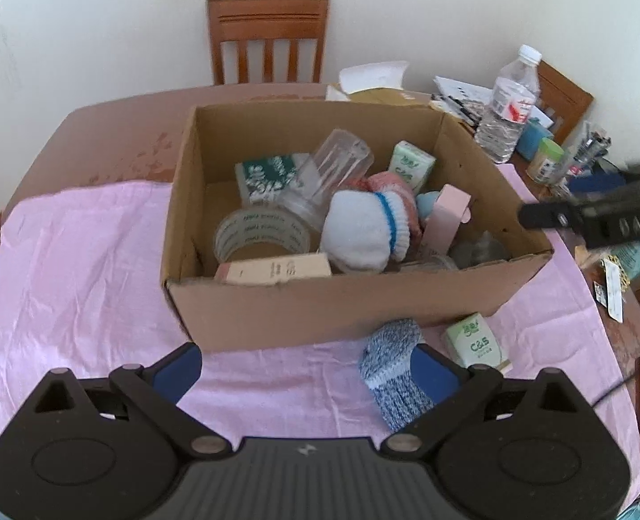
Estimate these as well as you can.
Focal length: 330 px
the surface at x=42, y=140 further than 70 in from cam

No

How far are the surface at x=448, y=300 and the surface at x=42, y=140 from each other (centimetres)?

149.1 cm

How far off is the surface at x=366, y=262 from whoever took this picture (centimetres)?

24.5 cm

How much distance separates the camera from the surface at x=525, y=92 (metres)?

0.370 m

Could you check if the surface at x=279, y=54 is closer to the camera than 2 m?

Yes

